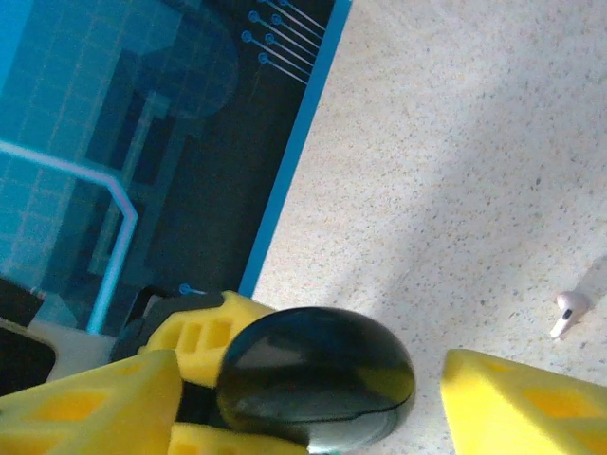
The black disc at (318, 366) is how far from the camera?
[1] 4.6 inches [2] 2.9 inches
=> 2
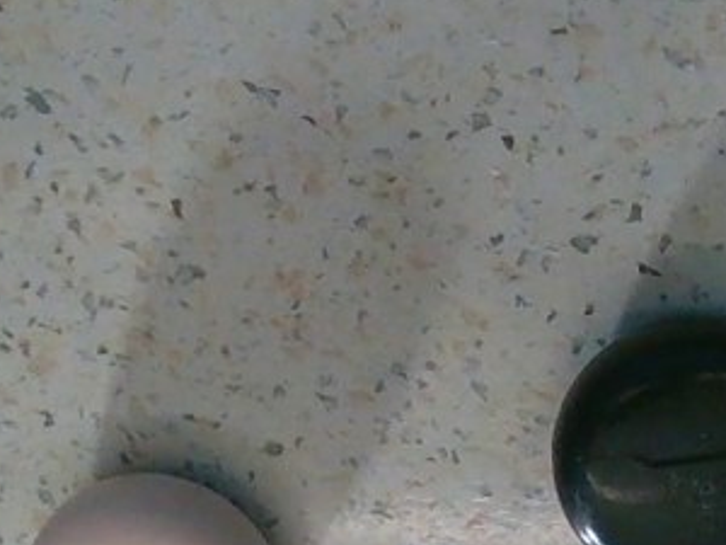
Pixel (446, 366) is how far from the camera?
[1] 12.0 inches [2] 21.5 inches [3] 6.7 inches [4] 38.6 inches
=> 3
